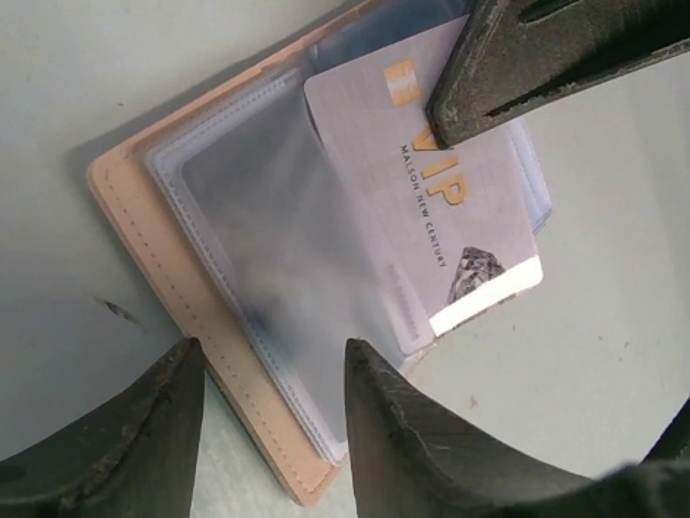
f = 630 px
Quick one: depth of the spot at [259, 365]? A rough figure will do. 15 cm
What's farther from the viewpoint: the light grey card marked VIP at [439, 202] or the tan card holder at [130, 211]? The light grey card marked VIP
For this image, determine the depth of the spot at [500, 128]. A rough figure will do. 19 cm
depth from camera for the spot at [260, 435]
A rough figure will do. 16 cm
